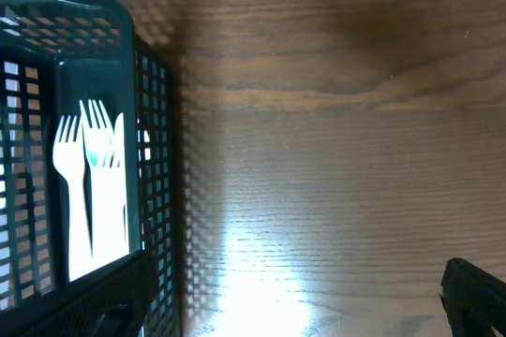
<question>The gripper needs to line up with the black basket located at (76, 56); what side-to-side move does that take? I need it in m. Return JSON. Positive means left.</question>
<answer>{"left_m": 0.183}</answer>
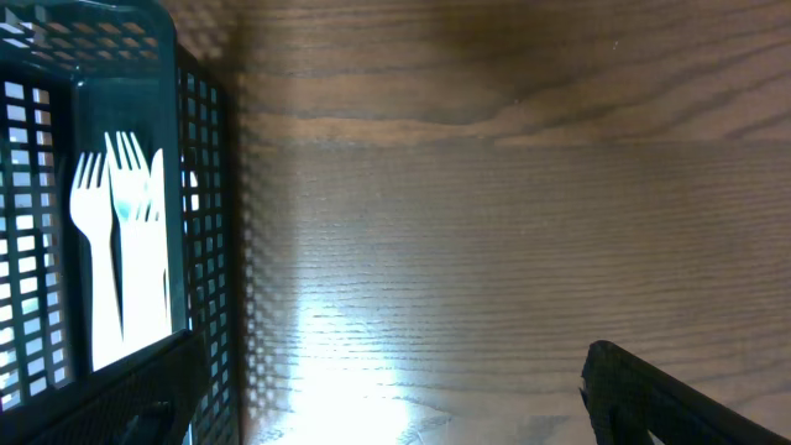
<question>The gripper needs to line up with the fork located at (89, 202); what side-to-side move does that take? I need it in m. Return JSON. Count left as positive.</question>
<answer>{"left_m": 0.193}</answer>
